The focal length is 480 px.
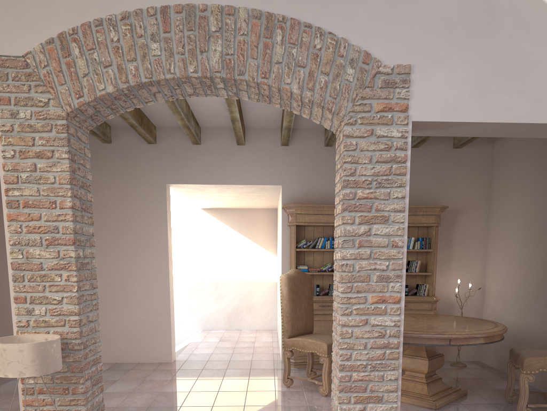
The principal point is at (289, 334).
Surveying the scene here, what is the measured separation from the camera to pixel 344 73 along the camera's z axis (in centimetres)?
311

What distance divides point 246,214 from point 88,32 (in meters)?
5.92

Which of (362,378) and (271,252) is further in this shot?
(271,252)

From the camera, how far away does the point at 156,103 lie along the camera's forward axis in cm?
495

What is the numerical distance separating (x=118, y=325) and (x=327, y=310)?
268 centimetres

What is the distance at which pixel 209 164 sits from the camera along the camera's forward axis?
5935 mm

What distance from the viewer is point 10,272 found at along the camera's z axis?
3.22 meters

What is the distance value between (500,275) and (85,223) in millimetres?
4710

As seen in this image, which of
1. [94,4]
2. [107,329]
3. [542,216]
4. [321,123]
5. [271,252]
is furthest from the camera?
[271,252]

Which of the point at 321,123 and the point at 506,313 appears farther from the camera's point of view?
the point at 506,313

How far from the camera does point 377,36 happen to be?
309 centimetres

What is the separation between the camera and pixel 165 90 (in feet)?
10.6

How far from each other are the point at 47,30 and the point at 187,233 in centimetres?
592

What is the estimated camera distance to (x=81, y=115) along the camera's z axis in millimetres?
3188

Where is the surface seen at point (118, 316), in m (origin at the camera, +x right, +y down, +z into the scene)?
(-2.18, -0.24, 6.18)

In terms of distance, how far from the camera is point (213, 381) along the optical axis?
5.35 m

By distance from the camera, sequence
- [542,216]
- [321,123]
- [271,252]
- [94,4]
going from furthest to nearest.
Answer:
1. [271,252]
2. [542,216]
3. [321,123]
4. [94,4]

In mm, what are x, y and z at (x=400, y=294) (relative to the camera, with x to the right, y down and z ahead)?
(769, -280, 3355)

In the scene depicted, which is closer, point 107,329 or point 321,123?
point 321,123

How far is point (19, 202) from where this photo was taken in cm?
314

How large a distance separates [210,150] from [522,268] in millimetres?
3906

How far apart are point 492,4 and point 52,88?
9.32ft

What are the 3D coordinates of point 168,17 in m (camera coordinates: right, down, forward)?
(-0.75, -1.96, 3.00)
